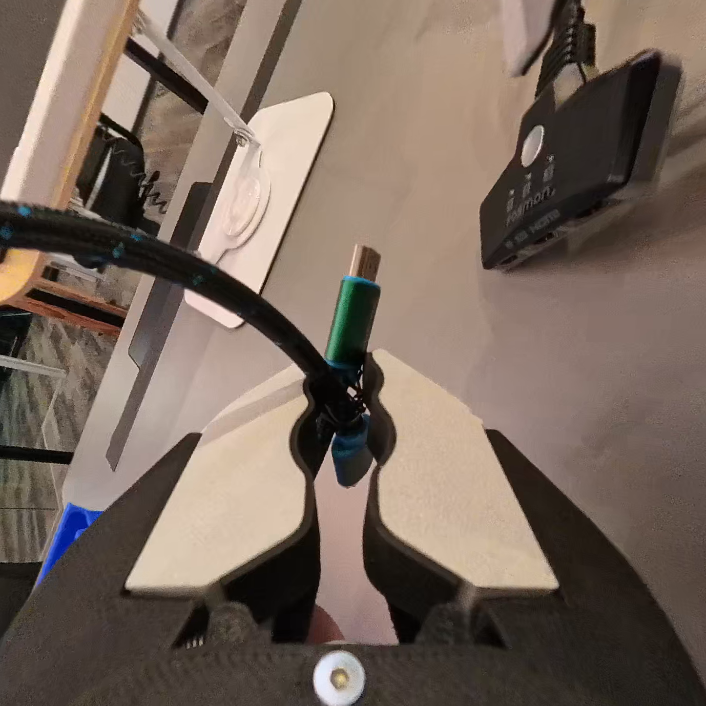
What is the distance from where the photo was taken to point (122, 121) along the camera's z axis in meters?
3.931

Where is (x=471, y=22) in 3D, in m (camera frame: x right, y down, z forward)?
(0.075, -0.210, 0.293)

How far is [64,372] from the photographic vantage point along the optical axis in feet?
12.086

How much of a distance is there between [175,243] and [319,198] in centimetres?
30.1

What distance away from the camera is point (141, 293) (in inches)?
24.05

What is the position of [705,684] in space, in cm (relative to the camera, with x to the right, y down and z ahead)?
(11.2, 10.6, 12.4)

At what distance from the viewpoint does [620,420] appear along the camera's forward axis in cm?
16.5

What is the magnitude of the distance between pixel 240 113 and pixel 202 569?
58.1 centimetres

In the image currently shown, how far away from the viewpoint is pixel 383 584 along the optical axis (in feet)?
0.228

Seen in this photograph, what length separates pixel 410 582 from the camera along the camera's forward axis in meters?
0.065

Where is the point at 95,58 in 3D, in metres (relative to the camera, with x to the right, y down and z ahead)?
(-0.172, -0.192, 0.291)

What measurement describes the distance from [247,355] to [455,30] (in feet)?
0.914

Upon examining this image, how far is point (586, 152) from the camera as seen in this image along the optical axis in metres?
0.146

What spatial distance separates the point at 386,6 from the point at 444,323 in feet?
0.977

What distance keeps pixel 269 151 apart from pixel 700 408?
0.417m

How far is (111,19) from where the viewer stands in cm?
29.1

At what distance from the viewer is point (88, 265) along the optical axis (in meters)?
2.034
